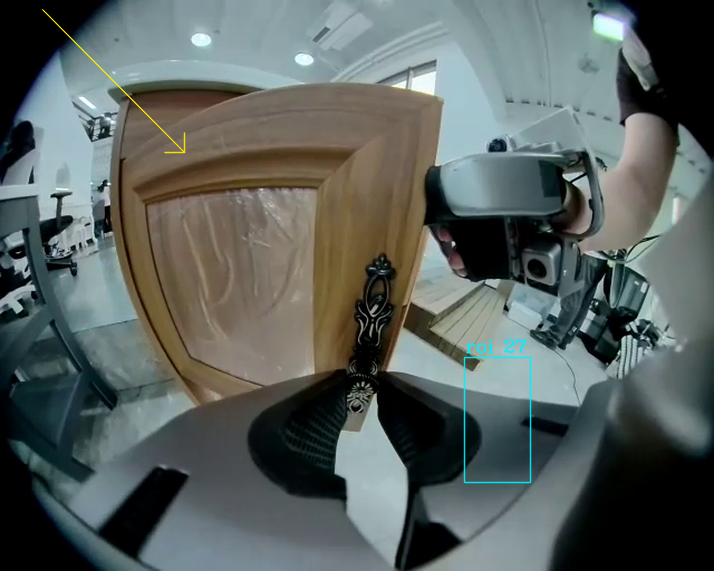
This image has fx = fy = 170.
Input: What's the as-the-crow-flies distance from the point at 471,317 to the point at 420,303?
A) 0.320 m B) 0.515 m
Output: B
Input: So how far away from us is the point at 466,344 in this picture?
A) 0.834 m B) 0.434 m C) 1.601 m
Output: A
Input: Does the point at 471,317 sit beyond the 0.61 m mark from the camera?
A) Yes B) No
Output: A
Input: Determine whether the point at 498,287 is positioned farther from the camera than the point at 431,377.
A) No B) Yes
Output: B
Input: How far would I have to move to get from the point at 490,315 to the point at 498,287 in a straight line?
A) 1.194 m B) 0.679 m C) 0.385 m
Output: A
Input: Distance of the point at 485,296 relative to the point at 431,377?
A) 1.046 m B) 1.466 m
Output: B
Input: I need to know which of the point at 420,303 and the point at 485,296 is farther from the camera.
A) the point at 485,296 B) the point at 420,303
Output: A
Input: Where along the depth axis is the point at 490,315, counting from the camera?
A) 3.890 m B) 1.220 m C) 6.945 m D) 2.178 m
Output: B
